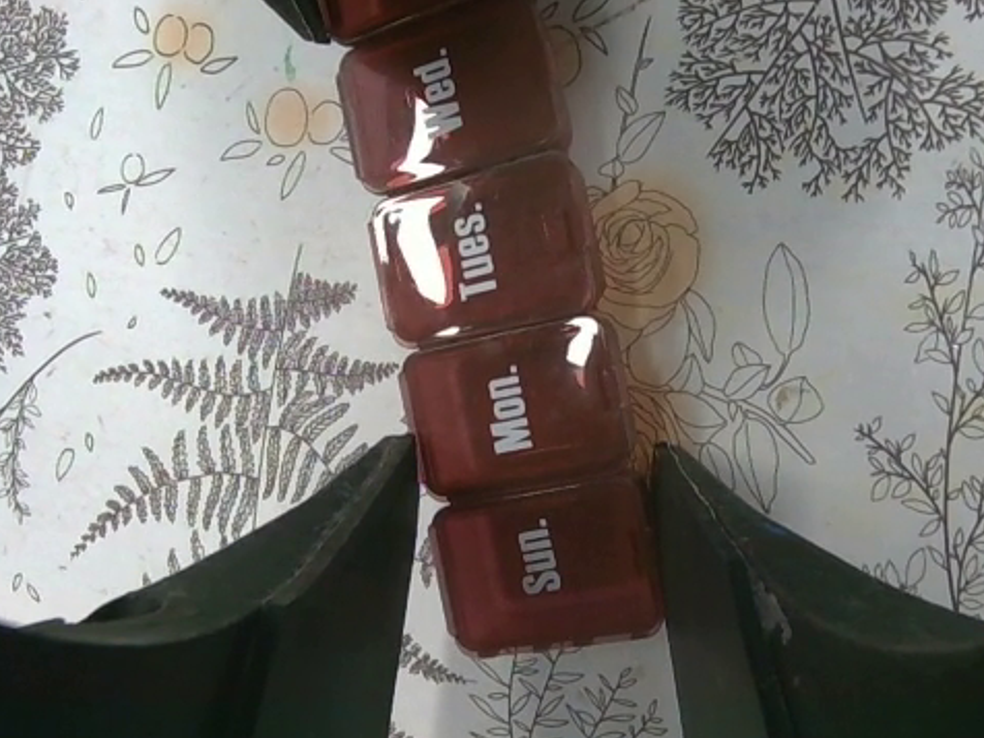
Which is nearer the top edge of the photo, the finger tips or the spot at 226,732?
The finger tips are nearer the top of the photo than the spot at 226,732.
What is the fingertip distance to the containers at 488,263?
About 37 mm from the containers at 488,263.
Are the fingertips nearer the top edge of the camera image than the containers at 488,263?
No.
